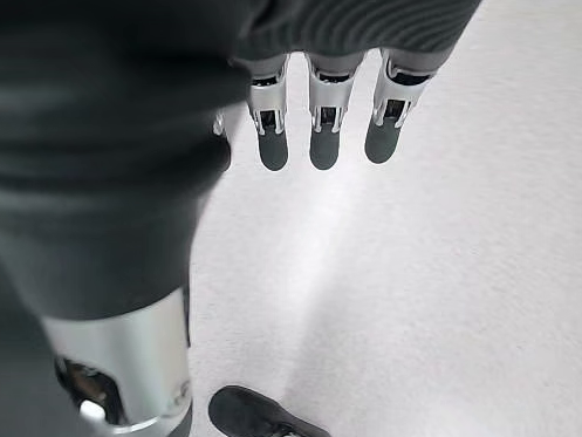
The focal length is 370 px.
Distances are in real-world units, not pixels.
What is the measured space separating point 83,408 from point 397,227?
1.763ft

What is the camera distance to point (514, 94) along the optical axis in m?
0.611

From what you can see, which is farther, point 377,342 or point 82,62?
point 377,342

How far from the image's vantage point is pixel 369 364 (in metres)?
0.520

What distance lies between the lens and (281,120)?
0.580ft

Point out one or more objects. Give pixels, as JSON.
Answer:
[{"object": "floor", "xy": [479, 307]}]

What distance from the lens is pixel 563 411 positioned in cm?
48.5

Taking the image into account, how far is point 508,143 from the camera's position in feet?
1.940

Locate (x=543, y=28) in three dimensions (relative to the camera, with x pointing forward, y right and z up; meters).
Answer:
(0.636, 0.399, 0.298)

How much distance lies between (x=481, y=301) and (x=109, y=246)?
1.878ft

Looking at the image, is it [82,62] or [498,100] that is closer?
[82,62]

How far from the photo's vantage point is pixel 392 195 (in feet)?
1.921

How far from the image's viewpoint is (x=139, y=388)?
7.6cm

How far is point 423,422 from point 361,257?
0.243 meters

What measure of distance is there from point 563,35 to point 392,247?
43.3 cm

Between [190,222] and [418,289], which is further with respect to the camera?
[418,289]

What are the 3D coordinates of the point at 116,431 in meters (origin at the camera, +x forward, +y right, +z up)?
(0.079, -0.040, -0.049)

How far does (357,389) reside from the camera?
0.511 metres
